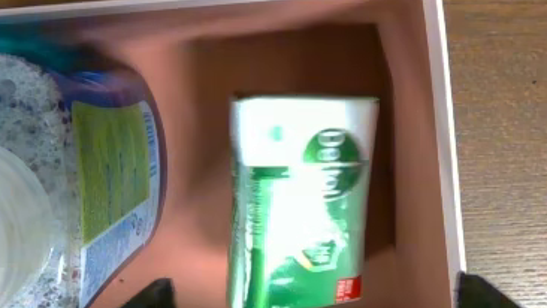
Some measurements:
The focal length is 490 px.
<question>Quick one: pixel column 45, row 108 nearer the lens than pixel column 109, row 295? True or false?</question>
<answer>true</answer>
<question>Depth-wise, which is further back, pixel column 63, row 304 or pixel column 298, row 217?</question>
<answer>Of pixel column 63, row 304 and pixel column 298, row 217, the one with the larger depth is pixel column 298, row 217.</answer>
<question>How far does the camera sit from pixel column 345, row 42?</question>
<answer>The camera is separated from pixel column 345, row 42 by 222 millimetres.</answer>
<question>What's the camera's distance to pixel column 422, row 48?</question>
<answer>Pixel column 422, row 48 sits 141 millimetres from the camera.</answer>
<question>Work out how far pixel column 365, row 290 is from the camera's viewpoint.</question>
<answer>Looking through the camera, pixel column 365, row 290 is about 234 millimetres away.</answer>
